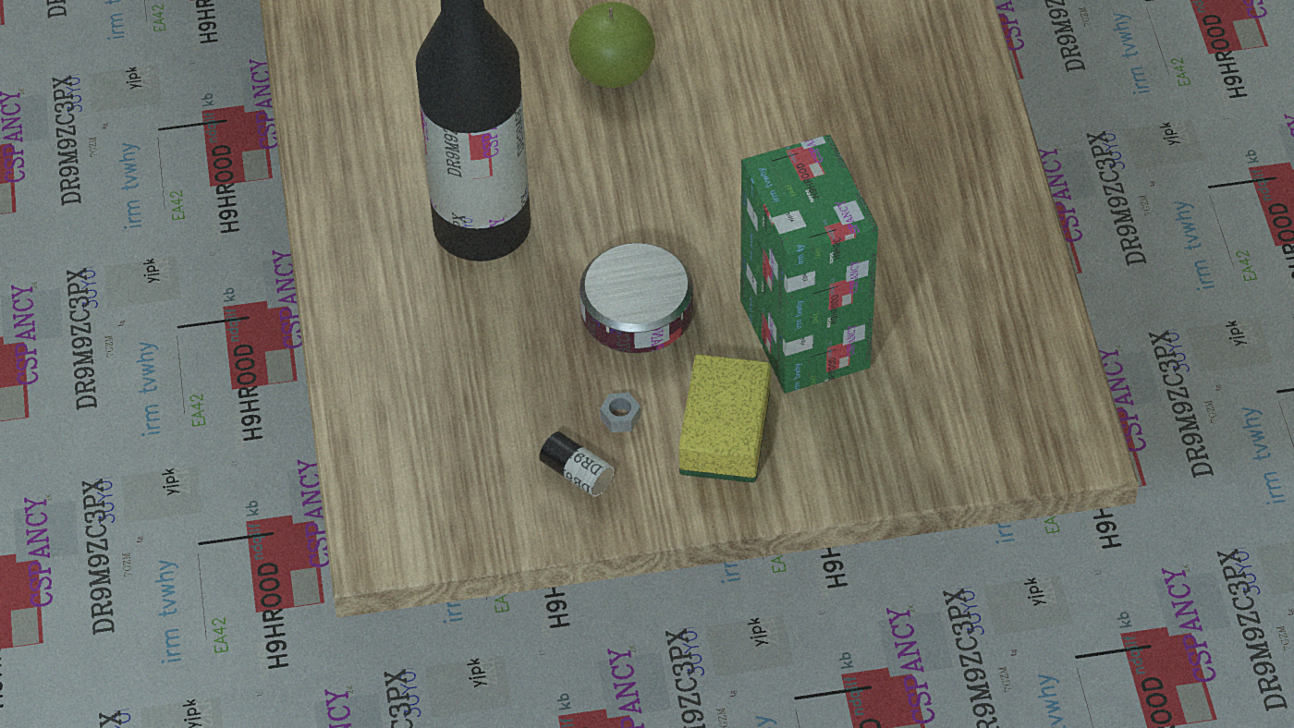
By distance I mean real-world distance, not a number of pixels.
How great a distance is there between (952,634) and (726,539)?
2.379 ft

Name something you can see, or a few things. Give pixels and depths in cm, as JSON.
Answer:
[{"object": "battery", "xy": [576, 464], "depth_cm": 247.6}, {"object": "box", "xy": [807, 262], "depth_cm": 242.3}]

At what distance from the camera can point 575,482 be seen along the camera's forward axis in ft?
8.140

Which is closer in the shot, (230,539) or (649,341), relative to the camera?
(649,341)

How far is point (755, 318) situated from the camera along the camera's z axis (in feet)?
8.401

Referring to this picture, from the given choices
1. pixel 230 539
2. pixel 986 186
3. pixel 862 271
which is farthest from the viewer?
pixel 230 539

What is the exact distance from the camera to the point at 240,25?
361.3 centimetres

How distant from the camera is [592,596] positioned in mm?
3175

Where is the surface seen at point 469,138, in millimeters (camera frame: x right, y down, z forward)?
(-130, -165, 2506)

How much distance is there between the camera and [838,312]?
248.4 cm

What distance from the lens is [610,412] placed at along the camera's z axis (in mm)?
2517

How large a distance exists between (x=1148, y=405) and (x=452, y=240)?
0.940 meters

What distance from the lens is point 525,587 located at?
97.24 inches

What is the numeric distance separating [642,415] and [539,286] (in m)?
0.145

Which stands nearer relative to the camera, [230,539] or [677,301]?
[677,301]

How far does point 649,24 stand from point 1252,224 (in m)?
0.952

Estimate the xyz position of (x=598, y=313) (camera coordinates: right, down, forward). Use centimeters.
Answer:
(-3.6, -3.7, 254.6)

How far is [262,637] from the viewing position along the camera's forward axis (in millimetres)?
3155
